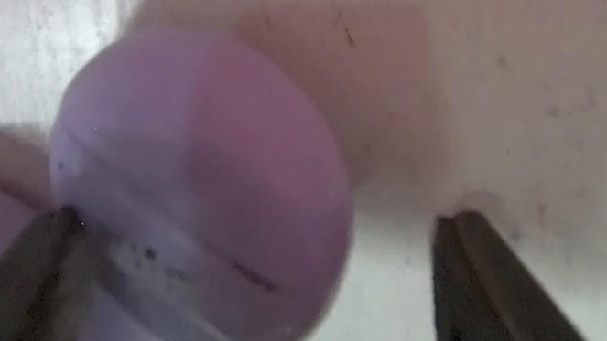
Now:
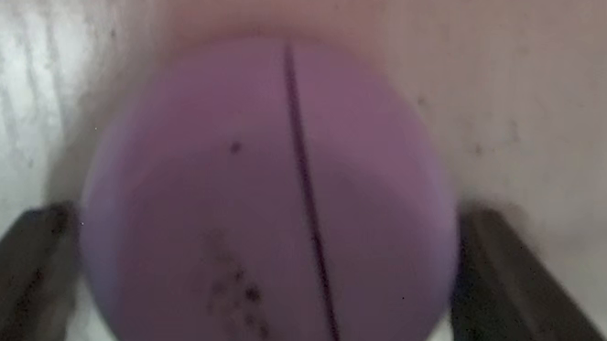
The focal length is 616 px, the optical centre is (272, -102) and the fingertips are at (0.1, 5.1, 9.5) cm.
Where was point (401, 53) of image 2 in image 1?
[485, 14]
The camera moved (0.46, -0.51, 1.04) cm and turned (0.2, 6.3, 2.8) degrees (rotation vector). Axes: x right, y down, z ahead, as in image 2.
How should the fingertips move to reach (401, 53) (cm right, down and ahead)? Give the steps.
Match in image 1: (485, 14)
Lens distortion: small
With the camera's turn undone = (485, 14) rotated by (-0.2, -6.3, -2.8) degrees = (417, 4)
Disparity in y = 4 − 53 = -49 px
Pixels from centre = 4 − (-102) = 106 px
Depth = (focal length × move down − pixels from centre × move ahead) ÷ disparity = (616 × (-0.51) − 106 × 1.04) ÷ (-49) = (-314.16 − 110.24) ÷ (-49) = -424.4 ÷ (-49) = 8.7 cm
Right of the camera ≈ 1.8 cm
Down from the camera ≈ 2.0 cm
From the fingertips = (right, down, depth) − fingertips = (1.8, 2.0, 8.7) − (0.1, 5.1, 9.5) = (1.7, -3.1, -0.8) cm
Between the fingers? no
